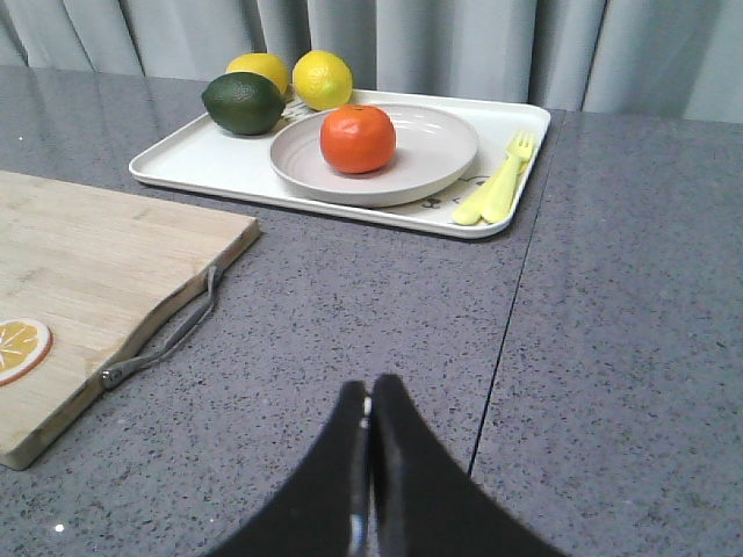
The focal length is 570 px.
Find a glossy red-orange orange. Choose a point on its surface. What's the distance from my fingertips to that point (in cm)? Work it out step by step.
Where the fingertips would meet: pixel (378, 420), depth ≈ 11.7 cm
Glossy red-orange orange: pixel (356, 132), depth ≈ 50.6 cm
Ahead = object depth − fingertip depth = 50.6 − 11.7 = 38.9 cm
Right of the fingertips ≈ -1.7 cm
Down from the fingertips ≈ -15.1 cm
Distance = √(ahead² + right² + down²) = √(38.9² + (-1.7)² + (-15.1)²) = 41.8 cm
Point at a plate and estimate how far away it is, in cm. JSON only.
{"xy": [437, 144], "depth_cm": 58.7}
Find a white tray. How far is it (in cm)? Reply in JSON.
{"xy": [202, 159], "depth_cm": 60.4}
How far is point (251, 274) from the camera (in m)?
0.427
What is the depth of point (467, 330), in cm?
36.0
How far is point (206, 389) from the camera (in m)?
0.336
